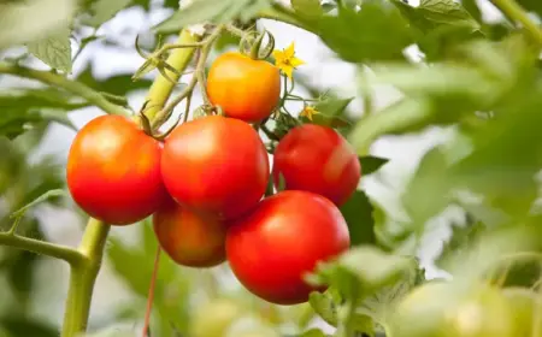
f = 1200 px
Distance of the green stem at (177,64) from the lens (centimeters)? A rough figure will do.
82 cm
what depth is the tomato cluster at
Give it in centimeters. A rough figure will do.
67 cm
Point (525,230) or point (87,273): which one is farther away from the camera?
point (87,273)
